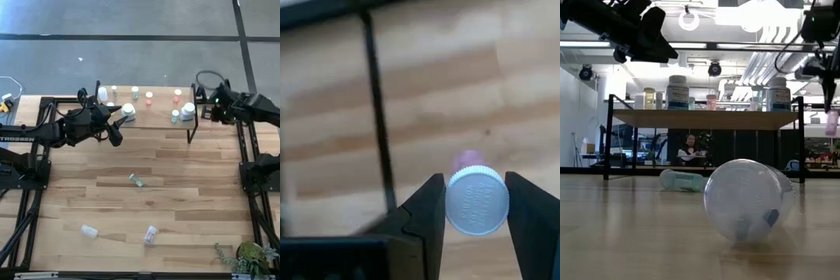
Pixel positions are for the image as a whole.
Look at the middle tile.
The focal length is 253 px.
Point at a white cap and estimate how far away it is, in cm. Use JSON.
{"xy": [463, 204], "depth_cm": 9.6}
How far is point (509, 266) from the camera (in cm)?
23.9
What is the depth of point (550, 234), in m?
0.06
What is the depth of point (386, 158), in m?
0.26
